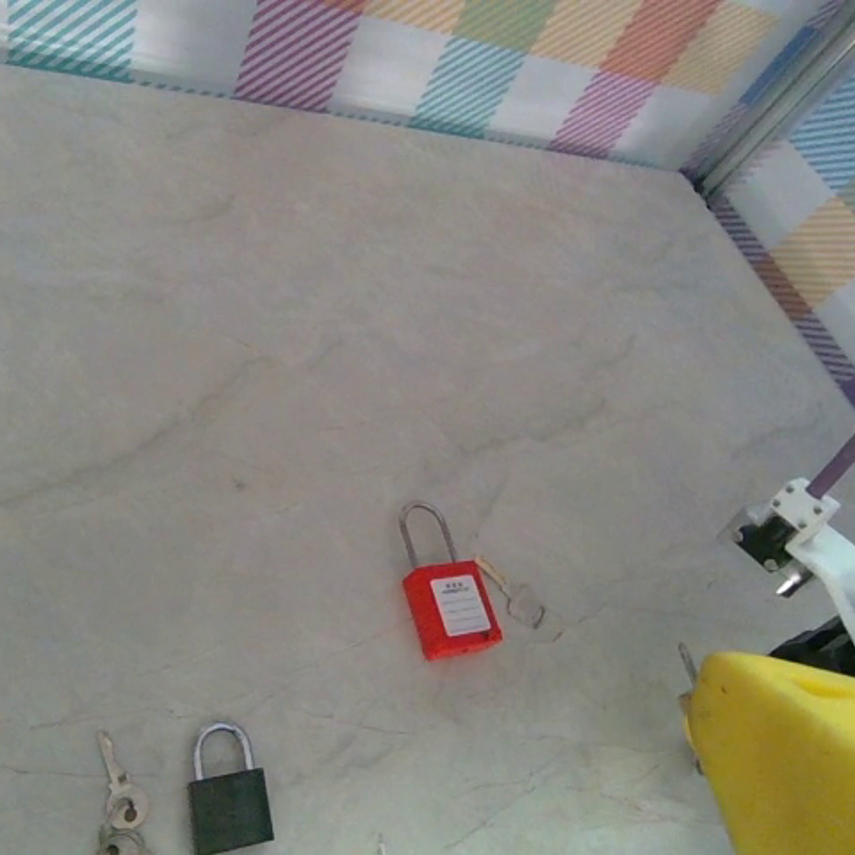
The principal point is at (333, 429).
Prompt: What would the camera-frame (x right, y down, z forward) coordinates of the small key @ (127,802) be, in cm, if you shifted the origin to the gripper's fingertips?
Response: -8.4, 11.6, 18.8

